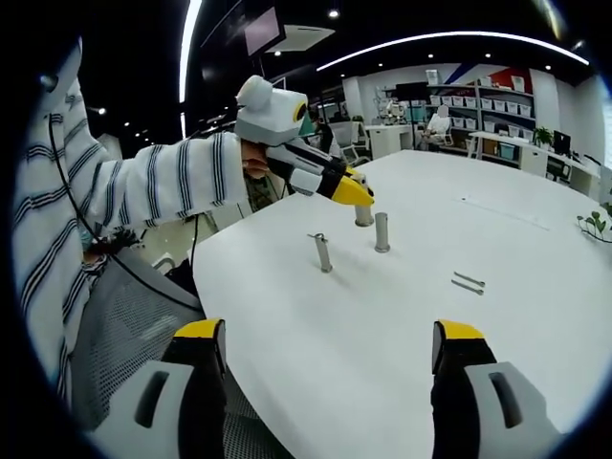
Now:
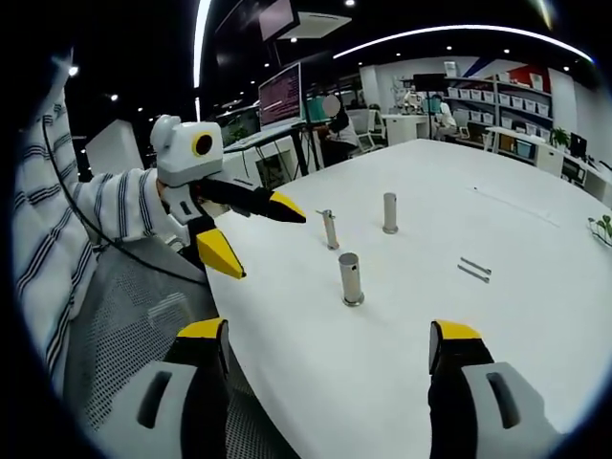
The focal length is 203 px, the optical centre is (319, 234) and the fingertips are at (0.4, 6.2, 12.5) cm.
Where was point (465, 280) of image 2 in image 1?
[459, 294]
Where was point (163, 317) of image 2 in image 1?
[157, 340]
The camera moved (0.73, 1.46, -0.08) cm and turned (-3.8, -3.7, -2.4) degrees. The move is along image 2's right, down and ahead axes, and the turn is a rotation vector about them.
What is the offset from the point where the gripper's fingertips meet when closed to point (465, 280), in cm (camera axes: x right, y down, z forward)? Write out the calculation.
Match in image 1: (459, 294)
Lens distortion: too large to triangulate
Depth ≈ 20.6 cm
Right of the camera ≈ 18.8 cm
Down from the camera ≈ 5.9 cm
From the fingertips = (right, down, depth) - fingertips = (18.8, 5.9, 20.6) - (0.4, 6.2, 12.5) = (18.4, -0.3, 8.1) cm
Would the fingertips close on that exact spot? no
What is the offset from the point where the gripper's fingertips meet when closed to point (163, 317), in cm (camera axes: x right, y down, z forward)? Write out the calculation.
Match in image 1: (157, 340)
Lens distortion: too large to triangulate
Depth ≈ 17.9 cm
Right of the camera ≈ -19.1 cm
Down from the camera ≈ 10.3 cm
From the fingertips = (right, down, depth) - fingertips = (-19.1, 10.3, 17.9) - (0.4, 6.2, 12.5) = (-19.5, 4.1, 5.4) cm
Would the fingertips close on that exact spot? no
